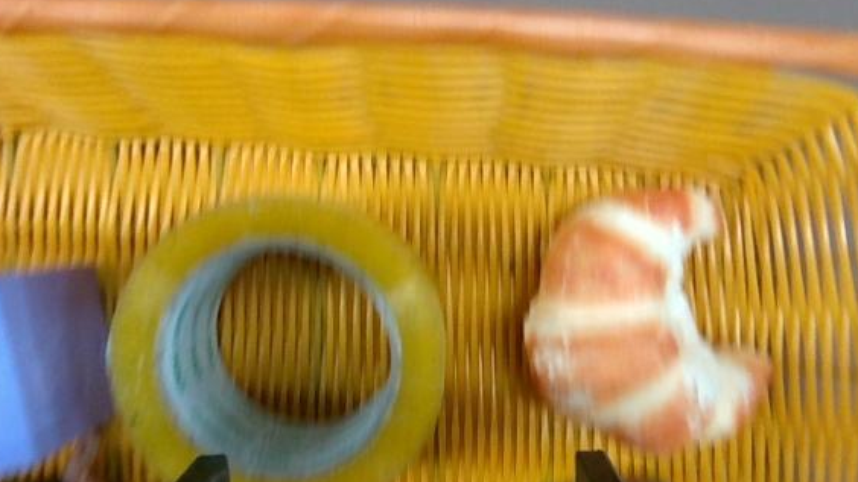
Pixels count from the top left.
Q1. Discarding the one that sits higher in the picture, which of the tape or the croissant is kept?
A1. the tape

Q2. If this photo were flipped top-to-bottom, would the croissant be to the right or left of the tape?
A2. right

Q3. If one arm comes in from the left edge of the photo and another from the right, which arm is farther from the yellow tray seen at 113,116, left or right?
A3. right

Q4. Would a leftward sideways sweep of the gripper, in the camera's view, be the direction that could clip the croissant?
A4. no

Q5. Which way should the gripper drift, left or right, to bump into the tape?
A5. left

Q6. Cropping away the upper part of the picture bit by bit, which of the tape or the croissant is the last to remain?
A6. the tape

